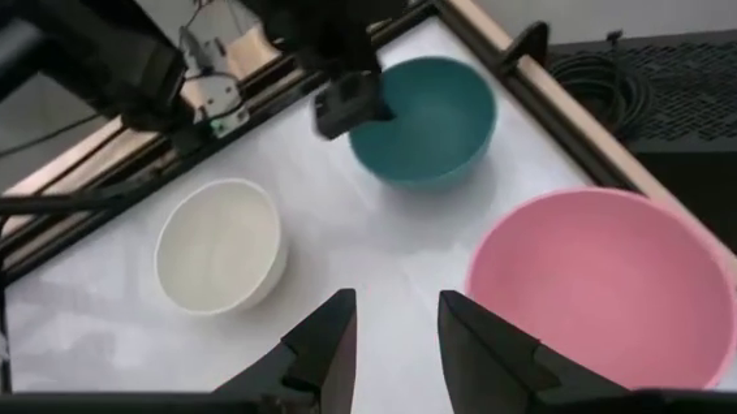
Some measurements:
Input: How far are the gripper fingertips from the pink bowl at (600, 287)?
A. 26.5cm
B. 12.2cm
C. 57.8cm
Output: A.
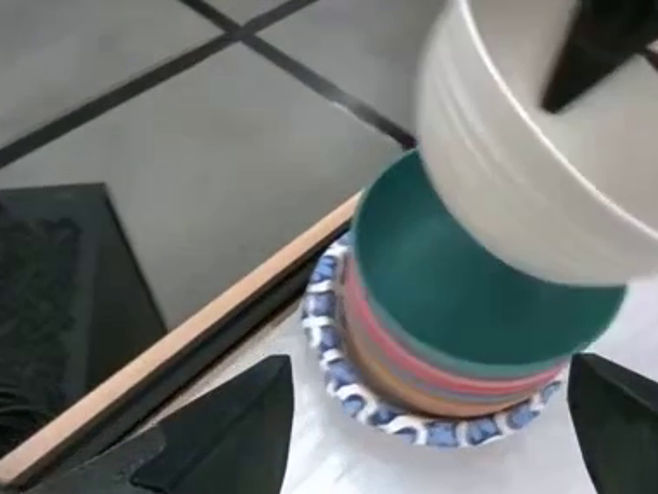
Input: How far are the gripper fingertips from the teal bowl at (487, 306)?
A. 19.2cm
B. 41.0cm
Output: A.
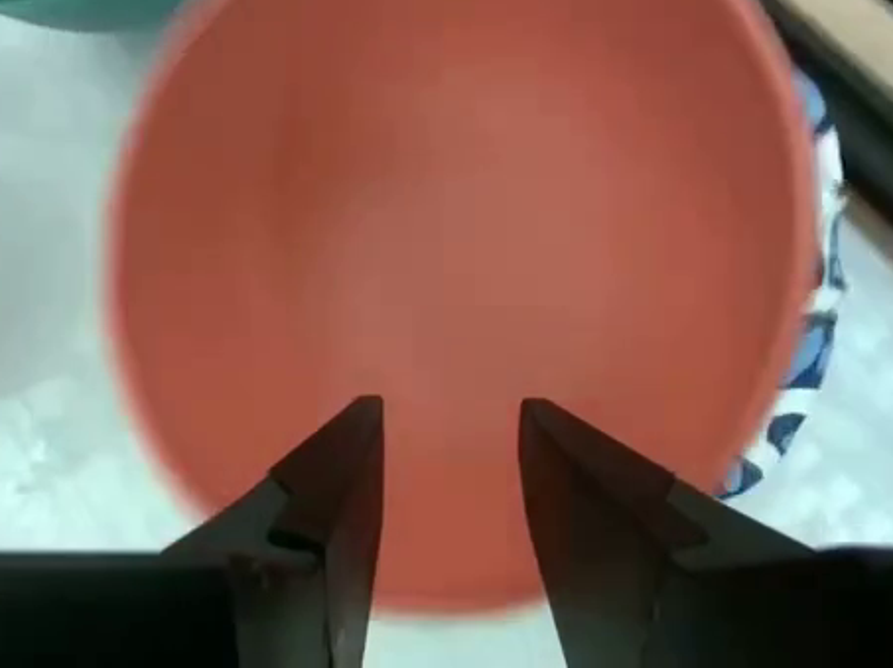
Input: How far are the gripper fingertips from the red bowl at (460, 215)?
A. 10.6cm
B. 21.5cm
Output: A.
